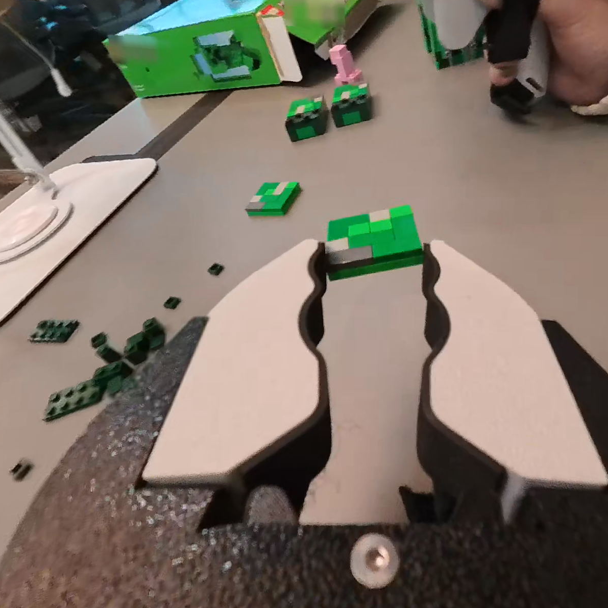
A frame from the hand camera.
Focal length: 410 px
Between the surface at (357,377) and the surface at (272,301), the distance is 10.6 centimetres.
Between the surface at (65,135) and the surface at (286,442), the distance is 336.7 centimetres.
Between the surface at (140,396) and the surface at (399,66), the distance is 43.3 centimetres.
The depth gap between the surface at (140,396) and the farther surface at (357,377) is 11.3 centimetres.
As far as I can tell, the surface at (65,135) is 286.9 centimetres from the camera.
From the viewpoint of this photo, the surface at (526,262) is 19.7 centimetres away.
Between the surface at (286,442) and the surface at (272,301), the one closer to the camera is the surface at (286,442).
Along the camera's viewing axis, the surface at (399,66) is 39.9 centimetres out.
